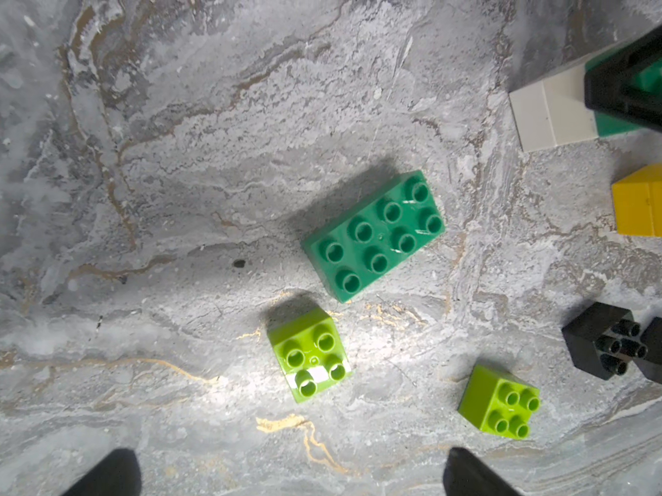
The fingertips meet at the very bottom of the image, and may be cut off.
How far in front of the tool tip does the loose dark-green brick at [374, 236] sit along the tool axis, ignoring sideways offset in cm? Round it. Answer: around 8 centimetres
Would you say the loose dark-green brick at [374, 236] is left or right of the gripper? Answer: right
In the wrist camera, up or down from the end effector centerline, how far is the loose dark-green brick at [374, 236] in cm? Round it. Answer: 4 centimetres up
